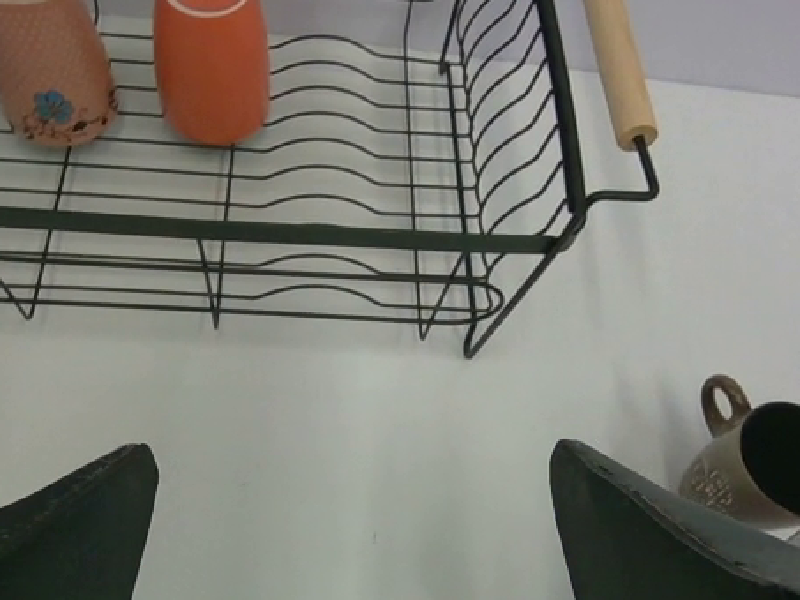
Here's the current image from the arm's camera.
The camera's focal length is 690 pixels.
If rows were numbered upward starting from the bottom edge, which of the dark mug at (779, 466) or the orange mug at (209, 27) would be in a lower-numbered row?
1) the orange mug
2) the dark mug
2
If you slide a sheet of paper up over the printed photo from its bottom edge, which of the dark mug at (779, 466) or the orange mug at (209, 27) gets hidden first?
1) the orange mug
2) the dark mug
2
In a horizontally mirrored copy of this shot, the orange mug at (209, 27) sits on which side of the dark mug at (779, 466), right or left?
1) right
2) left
1
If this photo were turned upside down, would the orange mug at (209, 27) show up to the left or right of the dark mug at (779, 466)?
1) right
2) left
1
